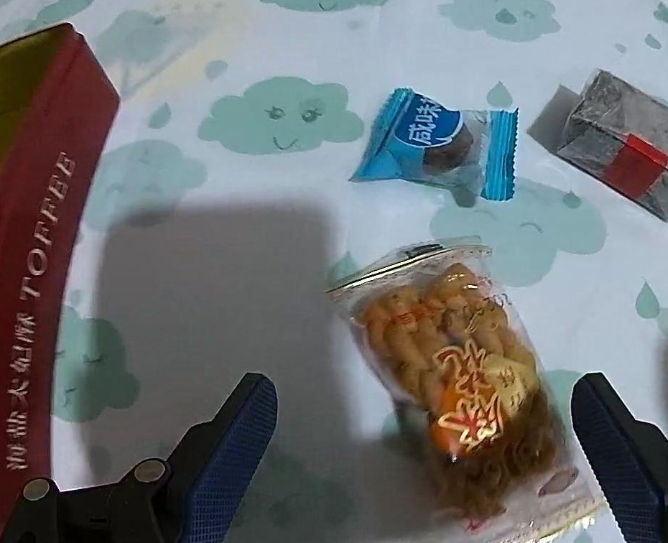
Out of the surface at (268, 58) and the surface at (445, 196), closest to the camera is the surface at (445, 196).
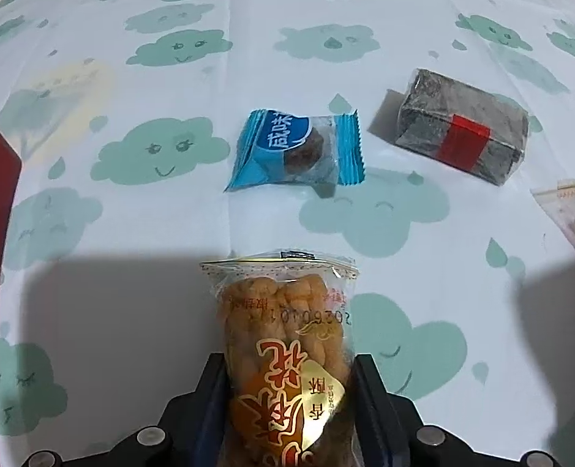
Out of the surface at (338, 341) and the surface at (533, 145), closest to the camera is the surface at (338, 341).
